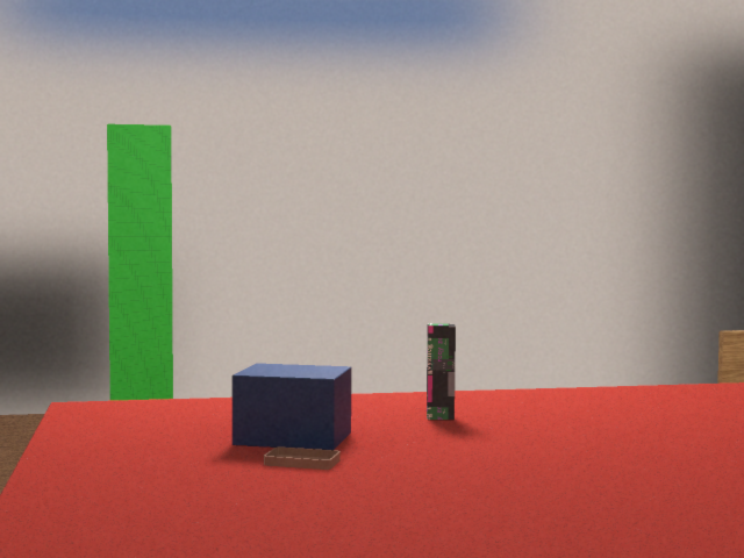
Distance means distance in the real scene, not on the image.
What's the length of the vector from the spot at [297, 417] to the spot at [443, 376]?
approximately 9.4 inches
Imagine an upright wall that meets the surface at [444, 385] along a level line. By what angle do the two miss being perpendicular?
approximately 90°
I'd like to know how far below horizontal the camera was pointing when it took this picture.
approximately 4°
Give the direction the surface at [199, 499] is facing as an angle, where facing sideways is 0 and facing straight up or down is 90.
approximately 90°
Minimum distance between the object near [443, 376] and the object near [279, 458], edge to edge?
approximately 9.3 inches
